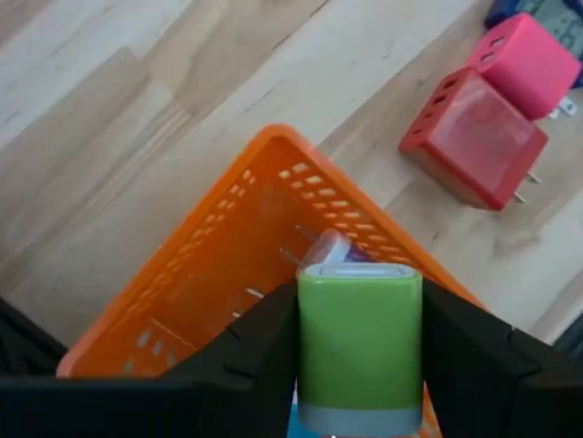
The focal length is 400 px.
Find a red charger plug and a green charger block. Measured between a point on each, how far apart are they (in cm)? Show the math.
Red charger plug: at (472, 141), depth ~ 18.0 cm
Green charger block: at (358, 297), depth ~ 8.0 cm
Offset across the image ~ 8.1 cm
Depth offset = 18.0 - 8.0 = 10.0 cm
Straight-line distance = sqrt(offset across the image**2 + depth offset**2) = sqrt(8.1**2 + 10.0**2) = 12.9 cm
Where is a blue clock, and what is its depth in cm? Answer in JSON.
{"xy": [572, 25], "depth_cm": 20.1}
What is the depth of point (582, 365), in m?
0.063
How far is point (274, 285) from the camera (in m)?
0.194
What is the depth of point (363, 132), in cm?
19.4
